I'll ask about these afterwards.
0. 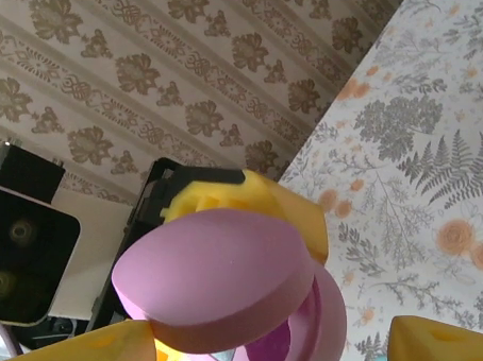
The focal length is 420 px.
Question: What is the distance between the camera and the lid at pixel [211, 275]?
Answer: Around 9.6 centimeters.

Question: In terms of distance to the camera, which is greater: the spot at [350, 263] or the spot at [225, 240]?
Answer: The spot at [350, 263].

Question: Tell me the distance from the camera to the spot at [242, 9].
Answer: Around 69.9 centimeters.

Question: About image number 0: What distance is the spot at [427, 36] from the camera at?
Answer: Around 61.4 centimeters.

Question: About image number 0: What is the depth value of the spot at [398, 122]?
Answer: Around 57.5 centimeters.

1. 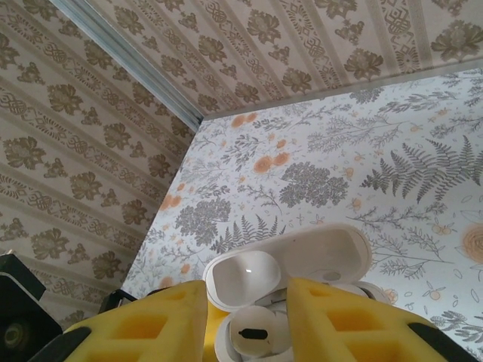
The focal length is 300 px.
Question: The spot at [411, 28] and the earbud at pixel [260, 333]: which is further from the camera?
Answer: The spot at [411, 28].

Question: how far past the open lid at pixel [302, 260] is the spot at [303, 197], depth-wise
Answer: Around 38.9 centimeters.

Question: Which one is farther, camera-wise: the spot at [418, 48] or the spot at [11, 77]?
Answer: The spot at [11, 77].

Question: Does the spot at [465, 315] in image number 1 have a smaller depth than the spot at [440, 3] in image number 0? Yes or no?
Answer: Yes.

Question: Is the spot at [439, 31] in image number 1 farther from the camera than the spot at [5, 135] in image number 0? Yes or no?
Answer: No.

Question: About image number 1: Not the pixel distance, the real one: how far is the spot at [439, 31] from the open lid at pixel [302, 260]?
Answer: Around 50.6 centimeters.

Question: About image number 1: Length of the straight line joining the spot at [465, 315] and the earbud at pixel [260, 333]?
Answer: Around 30.4 centimeters.

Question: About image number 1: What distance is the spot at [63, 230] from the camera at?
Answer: Around 63.5 centimeters.

